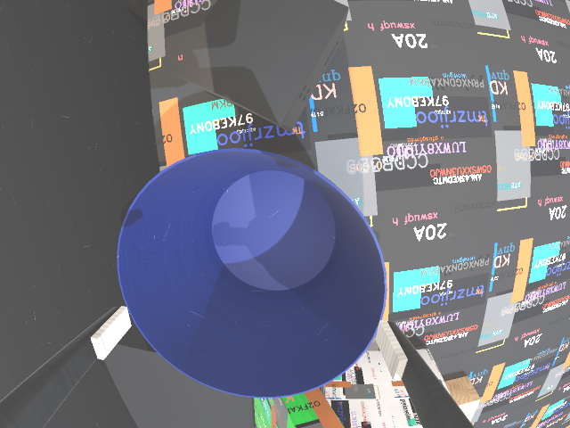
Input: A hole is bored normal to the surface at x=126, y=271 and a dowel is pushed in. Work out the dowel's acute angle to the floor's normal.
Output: 88°
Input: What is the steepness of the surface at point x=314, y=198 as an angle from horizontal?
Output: 0°
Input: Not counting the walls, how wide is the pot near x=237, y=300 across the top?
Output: 12.8 cm
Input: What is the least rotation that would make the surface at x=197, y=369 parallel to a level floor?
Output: 88°
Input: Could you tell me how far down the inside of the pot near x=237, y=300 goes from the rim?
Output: 10.4 cm
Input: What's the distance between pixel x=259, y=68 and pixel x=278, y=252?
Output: 13.8 cm
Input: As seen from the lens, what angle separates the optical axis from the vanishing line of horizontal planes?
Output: 76°
